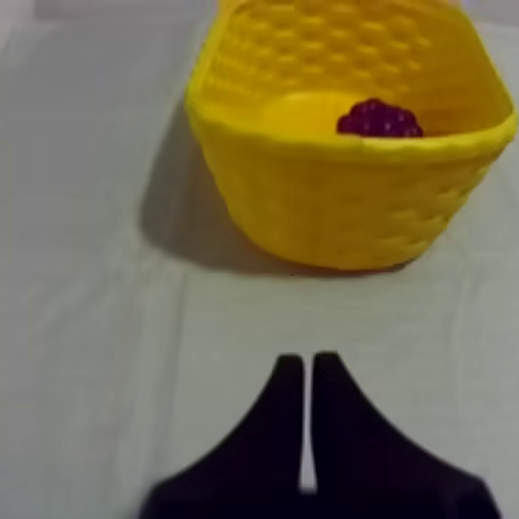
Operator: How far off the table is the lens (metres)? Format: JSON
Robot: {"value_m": 0.274}
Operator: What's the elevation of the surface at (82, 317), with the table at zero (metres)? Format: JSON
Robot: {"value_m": 0.000}
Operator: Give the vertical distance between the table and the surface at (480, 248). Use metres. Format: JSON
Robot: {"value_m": 0.000}
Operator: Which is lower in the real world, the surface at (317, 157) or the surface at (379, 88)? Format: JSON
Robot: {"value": "surface at (379, 88)"}
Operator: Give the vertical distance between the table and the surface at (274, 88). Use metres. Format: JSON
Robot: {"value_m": 0.016}
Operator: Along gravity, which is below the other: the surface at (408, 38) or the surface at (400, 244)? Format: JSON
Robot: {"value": "surface at (400, 244)"}
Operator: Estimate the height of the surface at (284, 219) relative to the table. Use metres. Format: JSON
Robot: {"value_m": 0.052}
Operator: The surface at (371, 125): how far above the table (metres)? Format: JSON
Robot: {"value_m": 0.050}
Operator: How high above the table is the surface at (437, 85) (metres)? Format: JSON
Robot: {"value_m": 0.050}
